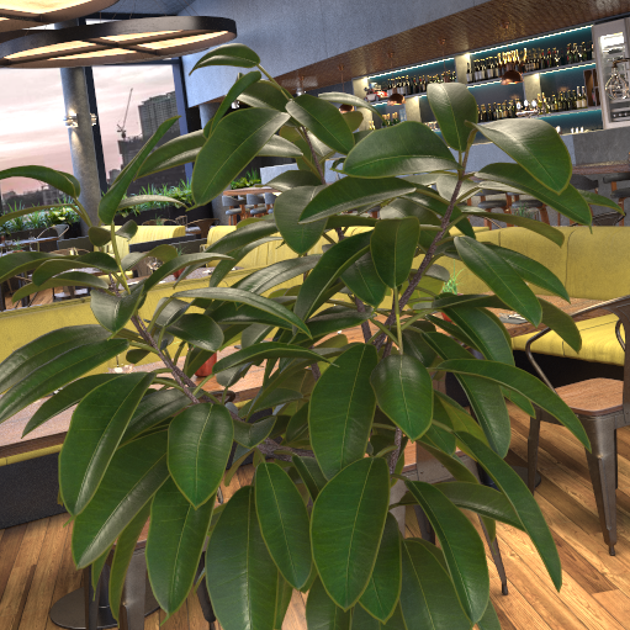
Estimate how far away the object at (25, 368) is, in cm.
414.3
